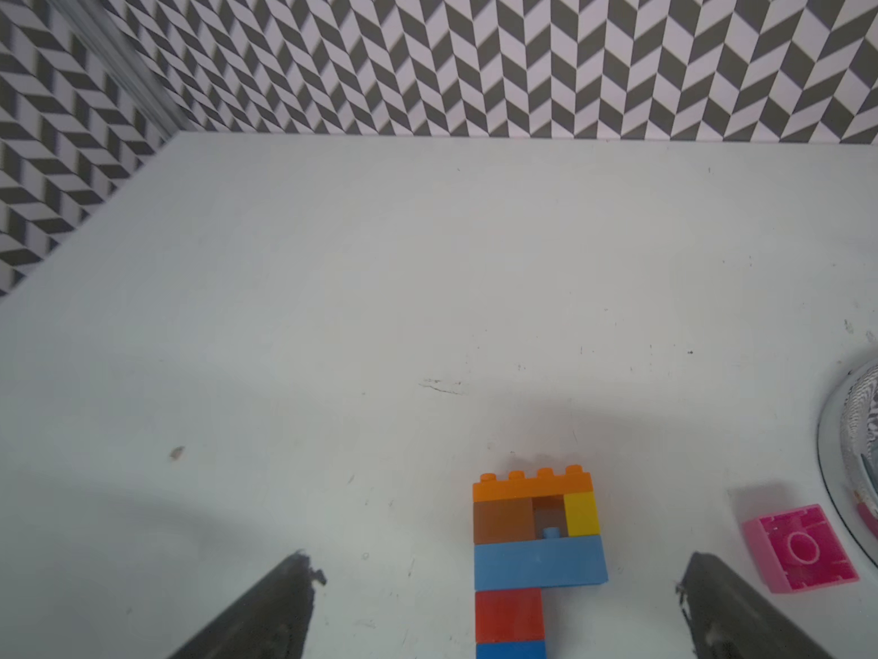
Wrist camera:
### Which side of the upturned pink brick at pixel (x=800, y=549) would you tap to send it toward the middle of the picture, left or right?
right

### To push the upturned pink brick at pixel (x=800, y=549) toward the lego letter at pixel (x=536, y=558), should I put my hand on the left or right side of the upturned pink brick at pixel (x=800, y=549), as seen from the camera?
right

